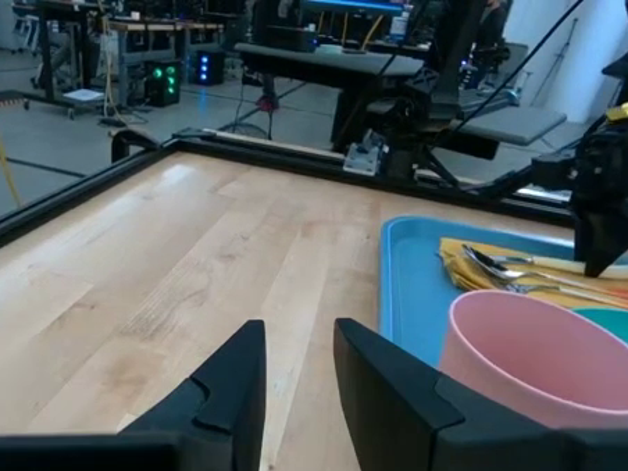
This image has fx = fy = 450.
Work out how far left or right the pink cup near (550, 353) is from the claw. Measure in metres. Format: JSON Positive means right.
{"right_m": 0.141}
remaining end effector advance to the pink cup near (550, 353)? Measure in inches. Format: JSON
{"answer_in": 3.9}
